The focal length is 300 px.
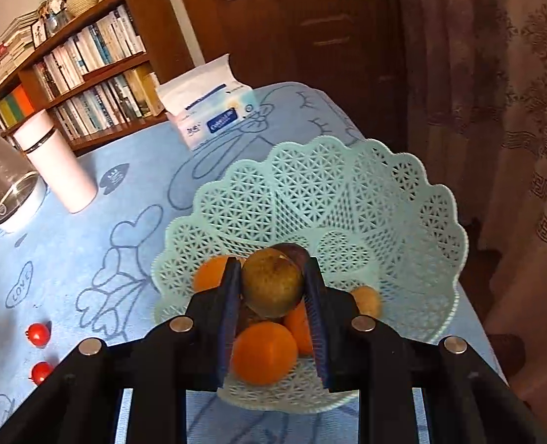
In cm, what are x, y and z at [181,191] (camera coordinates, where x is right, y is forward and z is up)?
(-11.1, 35.5, 3.5)

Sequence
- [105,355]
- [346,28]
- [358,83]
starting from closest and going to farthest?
[105,355]
[346,28]
[358,83]

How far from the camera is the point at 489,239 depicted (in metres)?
0.78

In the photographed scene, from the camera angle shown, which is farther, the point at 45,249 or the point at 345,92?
the point at 345,92

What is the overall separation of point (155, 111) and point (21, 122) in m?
1.02

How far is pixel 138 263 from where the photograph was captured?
292mm

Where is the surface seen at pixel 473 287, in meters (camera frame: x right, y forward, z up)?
(0.613, 0.778, -0.217)

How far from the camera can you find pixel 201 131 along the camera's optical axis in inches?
16.26

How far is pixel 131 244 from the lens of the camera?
1.036ft

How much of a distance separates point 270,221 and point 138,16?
3.053 ft

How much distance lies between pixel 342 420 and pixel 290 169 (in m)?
0.21

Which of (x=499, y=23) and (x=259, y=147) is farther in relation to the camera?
(x=499, y=23)

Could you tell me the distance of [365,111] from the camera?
111.4cm

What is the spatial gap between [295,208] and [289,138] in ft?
0.45

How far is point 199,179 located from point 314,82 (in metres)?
0.89

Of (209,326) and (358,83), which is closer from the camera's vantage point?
(209,326)

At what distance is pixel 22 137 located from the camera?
0.997 ft

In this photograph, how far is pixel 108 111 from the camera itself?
1138 mm

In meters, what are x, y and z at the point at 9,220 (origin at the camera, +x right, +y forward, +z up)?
(-0.494, 0.411, -0.013)

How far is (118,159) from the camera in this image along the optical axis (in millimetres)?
484

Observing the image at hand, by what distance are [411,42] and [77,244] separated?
0.91 m

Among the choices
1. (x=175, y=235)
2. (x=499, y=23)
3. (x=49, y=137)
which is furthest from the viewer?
(x=499, y=23)

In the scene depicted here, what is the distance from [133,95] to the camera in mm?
1057
